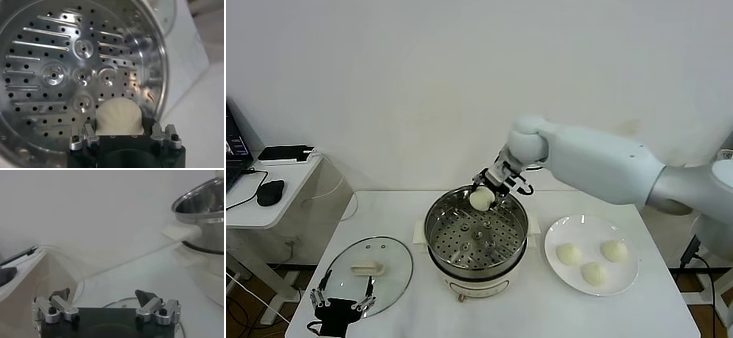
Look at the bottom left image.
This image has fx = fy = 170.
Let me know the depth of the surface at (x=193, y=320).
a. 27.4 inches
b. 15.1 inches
b.
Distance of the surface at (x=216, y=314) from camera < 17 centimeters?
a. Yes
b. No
b.
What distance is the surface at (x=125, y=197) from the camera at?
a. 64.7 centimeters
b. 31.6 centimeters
a.
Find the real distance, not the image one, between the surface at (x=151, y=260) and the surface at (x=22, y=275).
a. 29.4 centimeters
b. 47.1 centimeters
b.
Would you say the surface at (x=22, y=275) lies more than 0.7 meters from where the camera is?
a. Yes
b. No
b.
